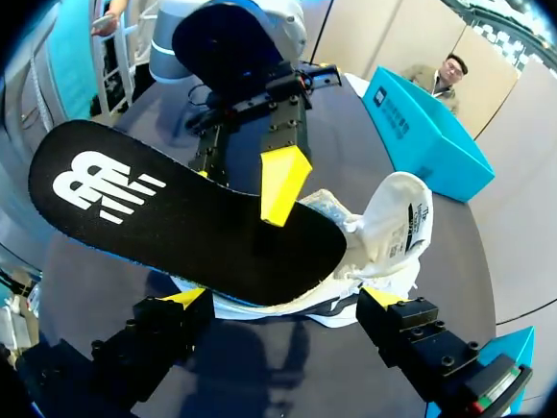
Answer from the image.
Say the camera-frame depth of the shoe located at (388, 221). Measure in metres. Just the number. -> 0.135
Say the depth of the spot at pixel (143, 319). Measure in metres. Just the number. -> 0.056
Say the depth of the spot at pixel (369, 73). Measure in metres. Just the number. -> 1.559
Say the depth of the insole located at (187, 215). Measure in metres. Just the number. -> 0.091
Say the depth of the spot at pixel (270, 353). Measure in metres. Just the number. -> 0.179
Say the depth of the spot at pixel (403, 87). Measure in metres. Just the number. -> 0.475
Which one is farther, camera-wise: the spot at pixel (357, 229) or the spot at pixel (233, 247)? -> spot at pixel (357, 229)
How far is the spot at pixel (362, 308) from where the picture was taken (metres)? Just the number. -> 0.092
